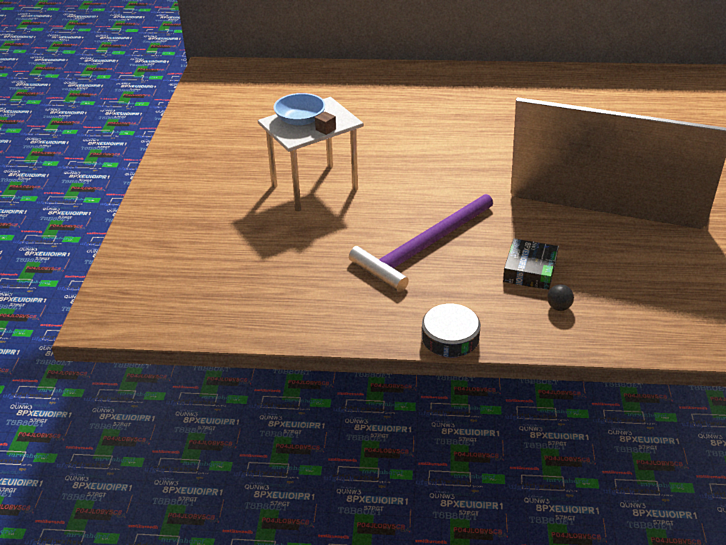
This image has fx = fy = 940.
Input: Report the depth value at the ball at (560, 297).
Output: Roughly 4.6 feet
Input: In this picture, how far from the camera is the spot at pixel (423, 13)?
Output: Roughly 6.6 feet
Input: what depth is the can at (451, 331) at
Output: Roughly 4.4 feet
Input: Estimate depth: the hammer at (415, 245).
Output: Roughly 5.0 feet
